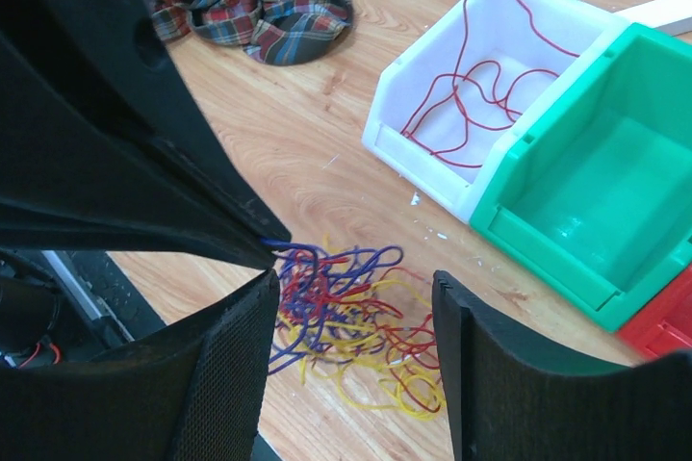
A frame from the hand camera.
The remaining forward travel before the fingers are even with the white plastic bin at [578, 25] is 240 millimeters.
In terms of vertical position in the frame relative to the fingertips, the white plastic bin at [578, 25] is further up.
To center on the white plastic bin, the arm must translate right.
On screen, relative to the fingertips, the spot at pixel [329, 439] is lower.
